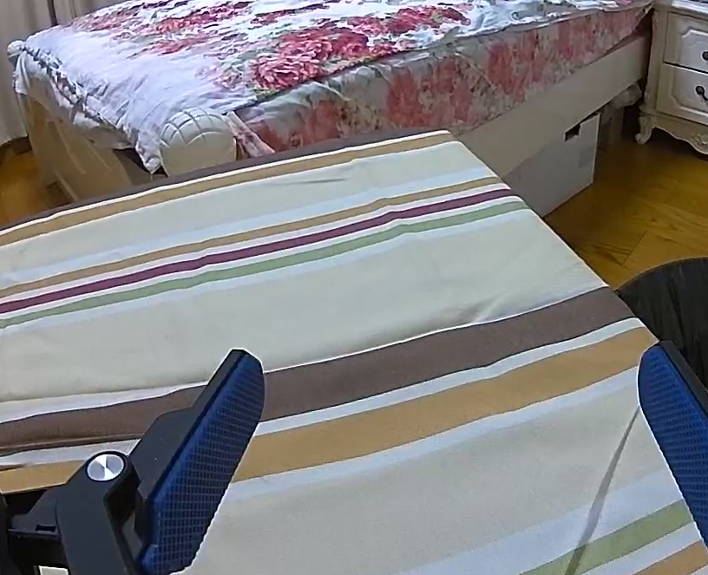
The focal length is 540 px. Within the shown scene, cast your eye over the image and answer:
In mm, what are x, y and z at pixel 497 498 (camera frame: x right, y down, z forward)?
(56, 89, 203)

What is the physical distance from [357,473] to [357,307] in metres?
0.11

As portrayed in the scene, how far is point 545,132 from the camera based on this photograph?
1.21m

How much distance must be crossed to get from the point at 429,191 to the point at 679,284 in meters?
0.23

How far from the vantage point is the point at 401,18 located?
0.87 metres

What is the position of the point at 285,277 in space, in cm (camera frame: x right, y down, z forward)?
(-4.4, -0.6, 33.8)

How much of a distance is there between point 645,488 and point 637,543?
0.03 meters

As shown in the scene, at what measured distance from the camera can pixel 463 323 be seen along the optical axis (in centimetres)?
28.3

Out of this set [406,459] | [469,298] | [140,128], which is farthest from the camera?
[140,128]

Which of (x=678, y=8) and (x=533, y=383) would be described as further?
(x=678, y=8)

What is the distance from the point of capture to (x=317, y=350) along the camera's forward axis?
284mm

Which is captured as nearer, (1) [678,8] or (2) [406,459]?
(2) [406,459]

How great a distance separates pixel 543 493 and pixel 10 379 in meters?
0.31

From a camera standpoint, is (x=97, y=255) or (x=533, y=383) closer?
(x=533, y=383)

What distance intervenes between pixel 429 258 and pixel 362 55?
546 mm

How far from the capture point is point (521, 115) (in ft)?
3.59

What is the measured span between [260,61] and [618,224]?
1103mm

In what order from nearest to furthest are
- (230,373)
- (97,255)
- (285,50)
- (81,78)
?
(230,373), (97,255), (285,50), (81,78)

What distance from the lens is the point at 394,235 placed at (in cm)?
35.5

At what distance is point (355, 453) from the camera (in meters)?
0.23

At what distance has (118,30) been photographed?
1.10 metres

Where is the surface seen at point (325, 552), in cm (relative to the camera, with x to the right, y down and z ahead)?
(-1.5, 10.7, 19.7)

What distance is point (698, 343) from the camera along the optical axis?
0.38 metres
